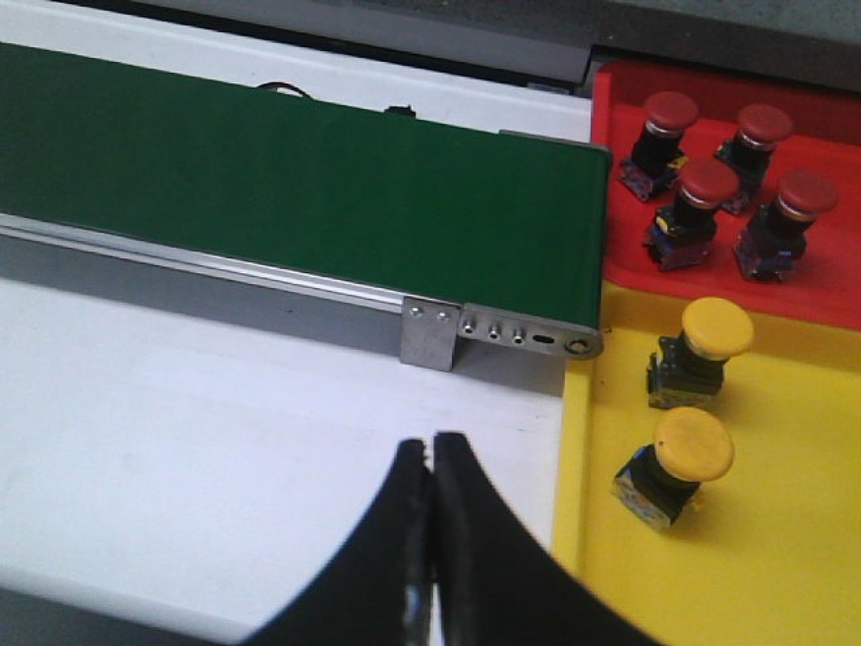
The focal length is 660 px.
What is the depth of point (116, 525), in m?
0.36
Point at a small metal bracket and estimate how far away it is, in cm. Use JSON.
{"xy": [428, 322], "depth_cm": 38.5}
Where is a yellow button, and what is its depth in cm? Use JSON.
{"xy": [694, 451], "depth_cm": 31.8}
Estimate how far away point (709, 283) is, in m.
0.48
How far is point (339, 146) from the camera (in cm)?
43.7
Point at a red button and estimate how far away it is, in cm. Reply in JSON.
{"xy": [670, 111], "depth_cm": 46.9}
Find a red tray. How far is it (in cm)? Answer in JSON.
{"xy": [824, 295], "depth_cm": 47.6}
